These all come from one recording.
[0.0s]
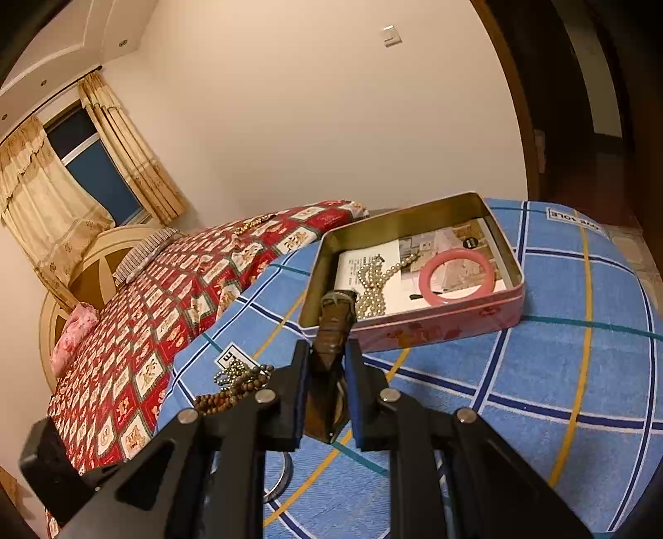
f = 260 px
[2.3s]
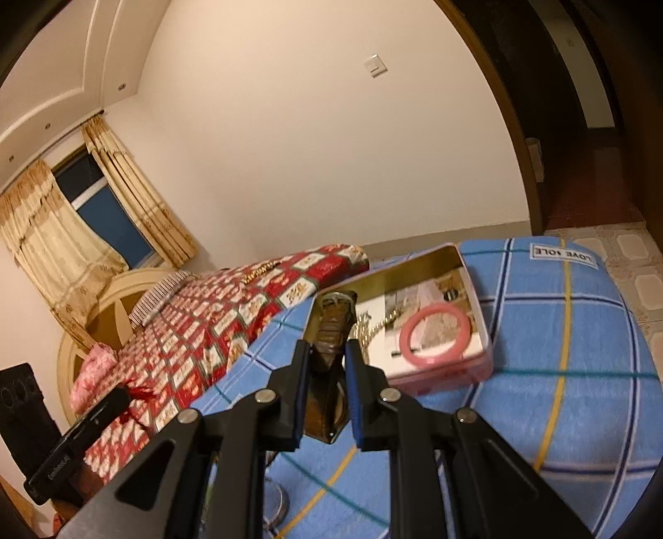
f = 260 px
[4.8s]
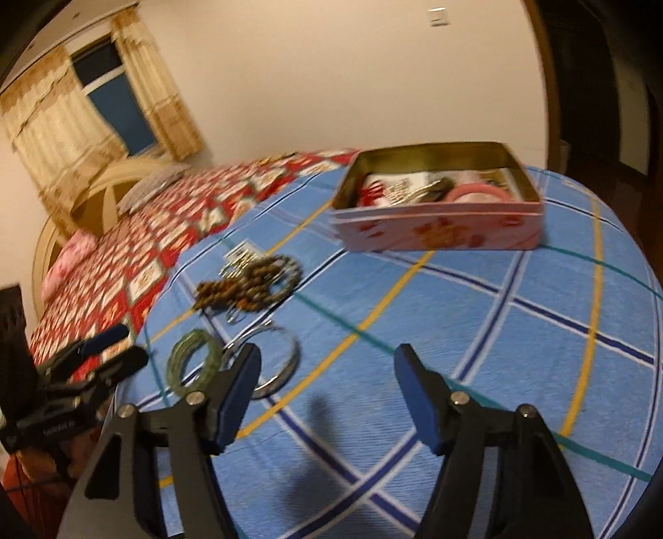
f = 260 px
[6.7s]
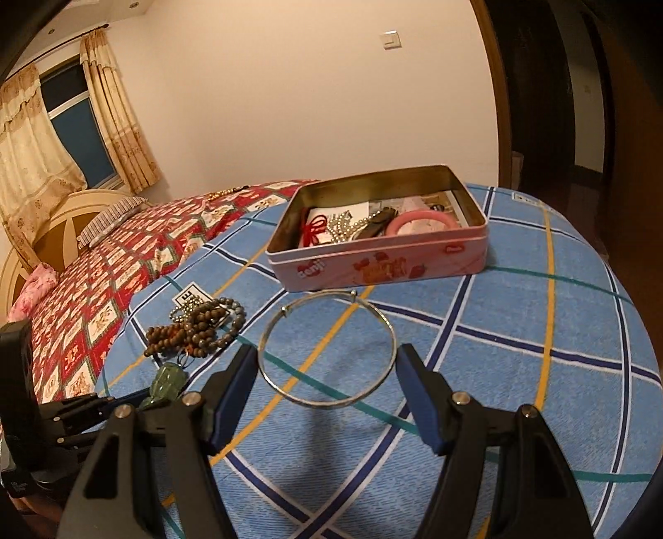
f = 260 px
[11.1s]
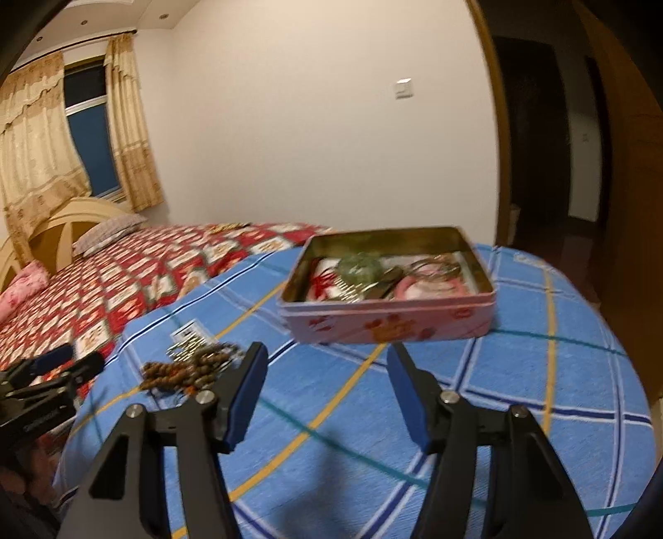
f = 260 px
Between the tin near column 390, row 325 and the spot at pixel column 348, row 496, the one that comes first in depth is the spot at pixel column 348, row 496.
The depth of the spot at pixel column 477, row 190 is 101 cm.
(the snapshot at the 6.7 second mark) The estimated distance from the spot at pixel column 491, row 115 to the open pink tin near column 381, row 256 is 117 cm.
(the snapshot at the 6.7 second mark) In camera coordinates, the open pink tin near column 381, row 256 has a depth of 20 cm.
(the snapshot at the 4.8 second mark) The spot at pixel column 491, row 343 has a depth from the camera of 13 cm.
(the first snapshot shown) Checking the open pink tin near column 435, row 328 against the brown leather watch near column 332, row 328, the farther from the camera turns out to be the open pink tin.
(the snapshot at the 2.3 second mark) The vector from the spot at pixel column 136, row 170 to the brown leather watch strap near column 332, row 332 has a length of 254 cm.
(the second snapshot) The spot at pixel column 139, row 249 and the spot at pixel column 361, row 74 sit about 218 cm from each other.
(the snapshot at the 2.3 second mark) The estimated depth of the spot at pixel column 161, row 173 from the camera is 190 cm.
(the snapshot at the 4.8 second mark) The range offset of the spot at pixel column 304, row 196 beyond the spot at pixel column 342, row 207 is 10 cm.
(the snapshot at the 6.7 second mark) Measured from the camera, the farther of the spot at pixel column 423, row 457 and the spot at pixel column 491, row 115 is the spot at pixel column 491, row 115.
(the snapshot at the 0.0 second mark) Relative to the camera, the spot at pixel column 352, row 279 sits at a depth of 30 cm.
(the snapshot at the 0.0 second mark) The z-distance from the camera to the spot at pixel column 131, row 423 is 30 cm.
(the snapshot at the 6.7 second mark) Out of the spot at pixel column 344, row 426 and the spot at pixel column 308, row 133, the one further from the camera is the spot at pixel column 308, row 133.
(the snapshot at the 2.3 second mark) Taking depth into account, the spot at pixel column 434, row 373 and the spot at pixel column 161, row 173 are 262 cm apart.
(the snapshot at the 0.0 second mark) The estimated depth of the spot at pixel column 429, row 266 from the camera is 25 cm.
